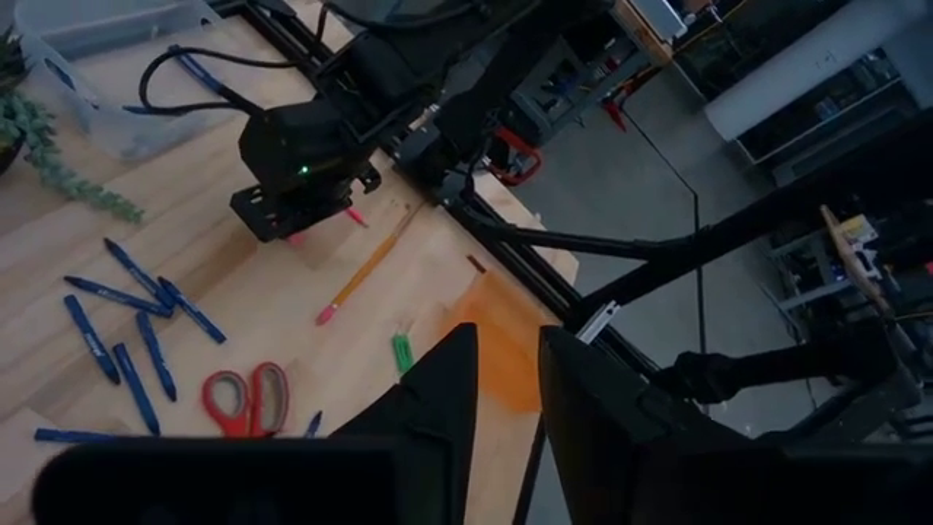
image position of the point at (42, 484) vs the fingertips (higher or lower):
lower
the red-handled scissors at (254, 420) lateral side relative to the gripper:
left
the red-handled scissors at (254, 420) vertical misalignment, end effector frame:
down 24cm
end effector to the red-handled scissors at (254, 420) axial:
27cm
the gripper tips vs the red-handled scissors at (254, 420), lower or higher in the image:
higher
